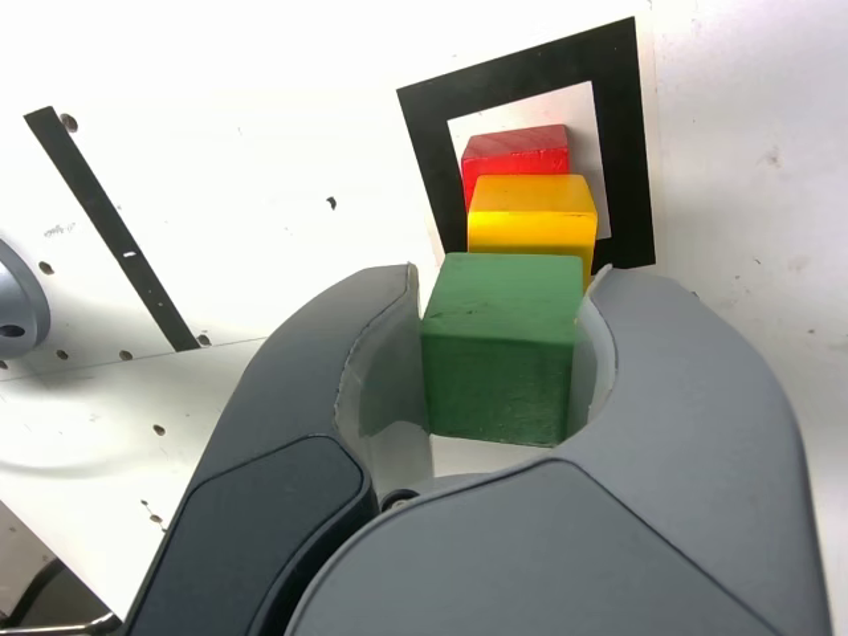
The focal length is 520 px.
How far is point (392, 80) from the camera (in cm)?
22.2
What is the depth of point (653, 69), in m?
0.20
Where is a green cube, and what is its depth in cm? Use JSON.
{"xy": [498, 330], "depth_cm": 12.1}
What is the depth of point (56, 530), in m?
0.49
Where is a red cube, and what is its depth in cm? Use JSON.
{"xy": [528, 151], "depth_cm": 19.4}
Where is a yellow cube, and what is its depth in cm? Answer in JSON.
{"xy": [520, 212], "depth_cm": 16.2}
